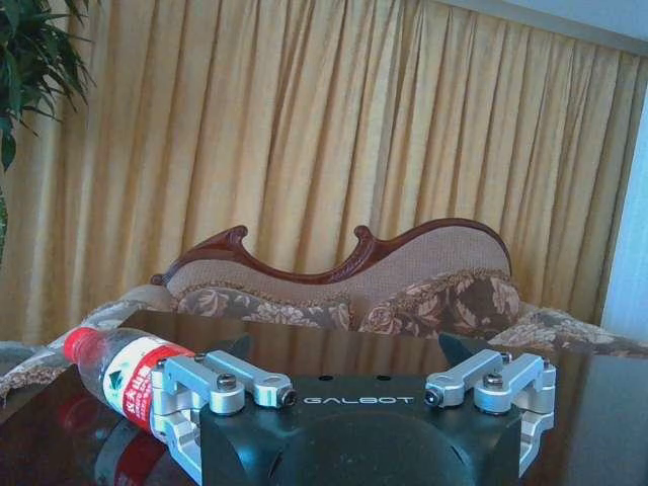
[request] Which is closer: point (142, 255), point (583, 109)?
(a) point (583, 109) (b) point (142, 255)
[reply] b
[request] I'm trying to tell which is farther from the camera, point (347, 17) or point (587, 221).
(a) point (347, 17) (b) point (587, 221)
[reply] b
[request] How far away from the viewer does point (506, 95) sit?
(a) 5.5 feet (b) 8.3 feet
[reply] b
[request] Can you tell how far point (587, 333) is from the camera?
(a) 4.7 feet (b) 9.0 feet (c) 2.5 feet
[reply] a
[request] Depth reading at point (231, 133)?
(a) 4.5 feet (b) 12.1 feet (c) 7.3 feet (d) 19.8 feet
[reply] c
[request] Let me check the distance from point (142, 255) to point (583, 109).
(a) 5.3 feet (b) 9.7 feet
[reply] b
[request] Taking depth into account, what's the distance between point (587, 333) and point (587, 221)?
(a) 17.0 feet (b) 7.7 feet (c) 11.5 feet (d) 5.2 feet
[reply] d
